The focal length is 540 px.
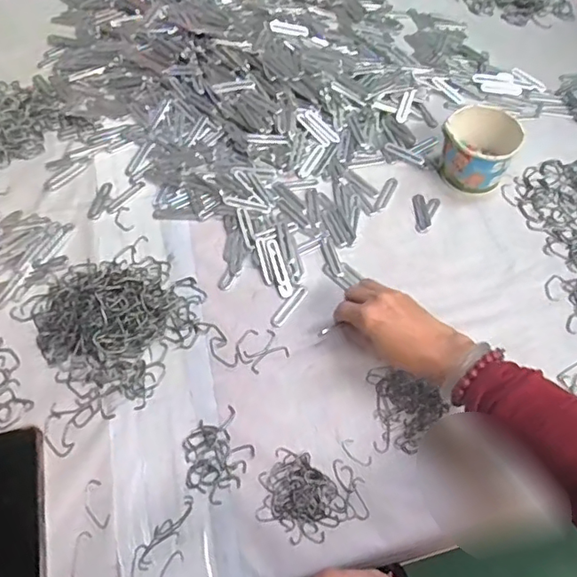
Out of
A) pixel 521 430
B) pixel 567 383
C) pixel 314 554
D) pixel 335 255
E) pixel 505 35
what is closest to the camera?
pixel 521 430

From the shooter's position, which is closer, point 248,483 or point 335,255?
point 248,483

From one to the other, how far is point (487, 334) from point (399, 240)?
156 mm

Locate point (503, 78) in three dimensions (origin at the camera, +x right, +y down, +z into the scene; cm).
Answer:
(32.5, -31.6, 80.8)

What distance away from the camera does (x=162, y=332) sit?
0.58m

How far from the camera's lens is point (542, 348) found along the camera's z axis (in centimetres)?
57.2

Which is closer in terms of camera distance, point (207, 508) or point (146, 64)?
point (207, 508)

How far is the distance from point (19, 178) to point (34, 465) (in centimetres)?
37.6

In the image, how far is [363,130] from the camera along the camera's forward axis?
744mm

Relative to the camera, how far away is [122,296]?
56.9 cm

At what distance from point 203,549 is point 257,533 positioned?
48 millimetres

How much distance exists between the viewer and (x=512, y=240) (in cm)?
65.2

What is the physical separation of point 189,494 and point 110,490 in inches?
2.83

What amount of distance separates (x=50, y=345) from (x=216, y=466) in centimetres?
21.7

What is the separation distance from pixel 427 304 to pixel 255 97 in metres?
0.36

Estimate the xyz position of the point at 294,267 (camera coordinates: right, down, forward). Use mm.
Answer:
(7, -23, 624)

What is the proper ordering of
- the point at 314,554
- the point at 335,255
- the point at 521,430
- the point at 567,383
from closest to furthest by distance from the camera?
the point at 521,430, the point at 314,554, the point at 567,383, the point at 335,255

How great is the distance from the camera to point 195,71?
0.77 meters

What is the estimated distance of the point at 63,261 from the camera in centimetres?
62.7

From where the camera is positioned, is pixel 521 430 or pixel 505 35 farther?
pixel 505 35

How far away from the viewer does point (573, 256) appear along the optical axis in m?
0.65

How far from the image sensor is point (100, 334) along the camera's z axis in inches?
21.86

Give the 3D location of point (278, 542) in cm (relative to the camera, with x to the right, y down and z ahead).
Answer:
(-0.9, 22.5, 46.8)
